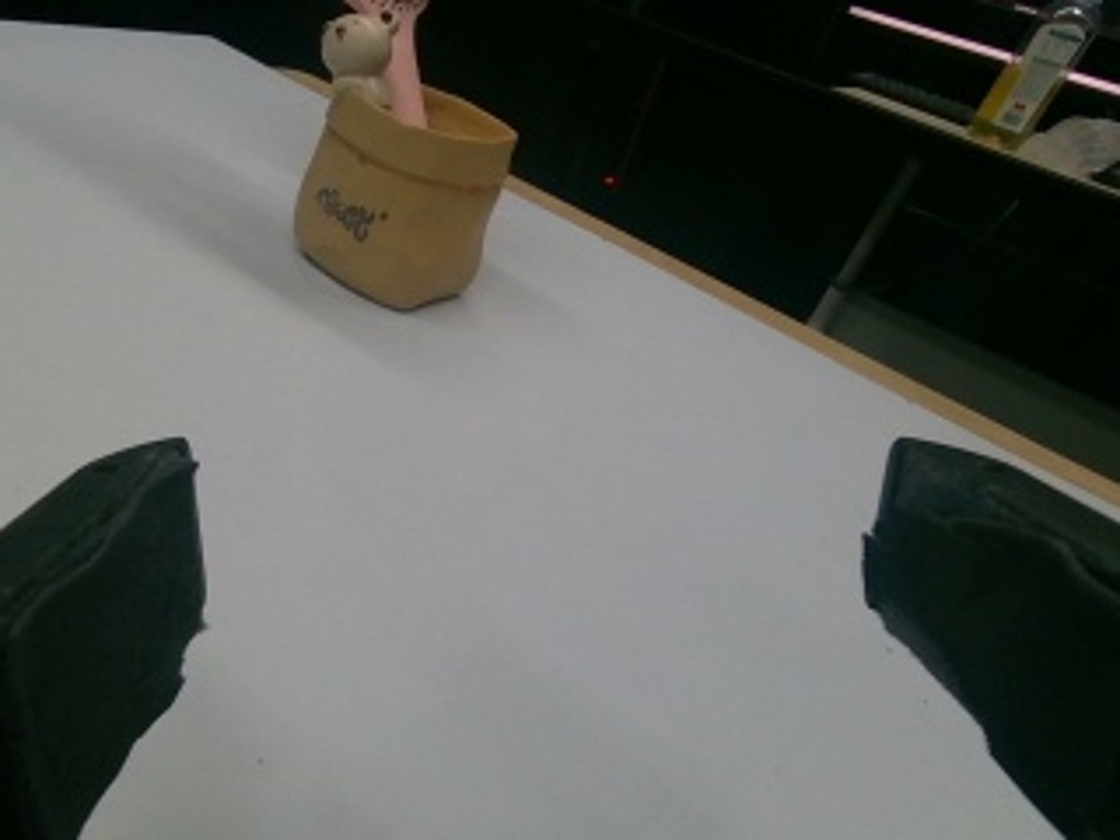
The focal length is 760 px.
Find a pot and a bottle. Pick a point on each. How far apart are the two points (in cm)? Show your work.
Pot: at (400, 194), depth ≈ 29.9 cm
Bottle: at (1020, 78), depth ≈ 105.5 cm
Difference in the image plane ≈ 88.5 cm
Depth difference = 105.5 - 29.9 = 75.6 cm
Straight-line distance = √(difference in the image plane² + depth difference²) = √(88.5² + 75.6²) = 116.4 cm
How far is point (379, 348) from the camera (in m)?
0.297
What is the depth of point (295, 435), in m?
0.239
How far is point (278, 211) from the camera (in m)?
0.381
